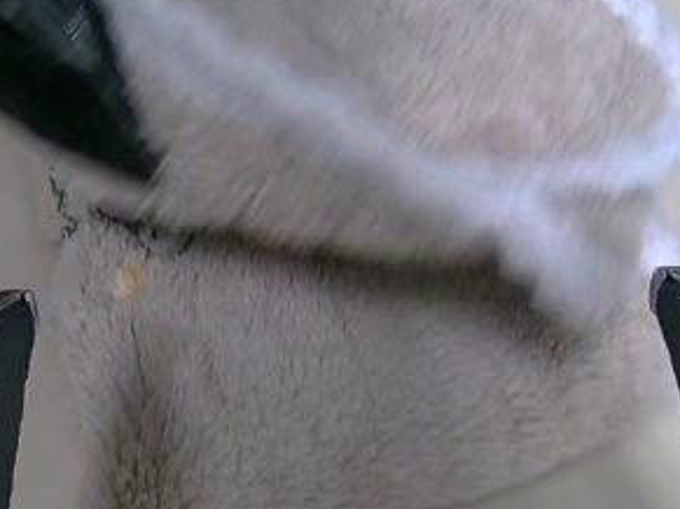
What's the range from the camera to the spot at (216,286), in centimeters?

approx. 15.5 cm

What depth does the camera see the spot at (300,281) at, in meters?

approx. 0.153 m

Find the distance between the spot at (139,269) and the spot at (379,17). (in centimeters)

approx. 6.9 cm

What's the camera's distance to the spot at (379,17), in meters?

approx. 0.179 m

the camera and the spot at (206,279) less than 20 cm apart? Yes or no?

yes

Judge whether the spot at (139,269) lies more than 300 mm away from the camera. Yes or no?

no

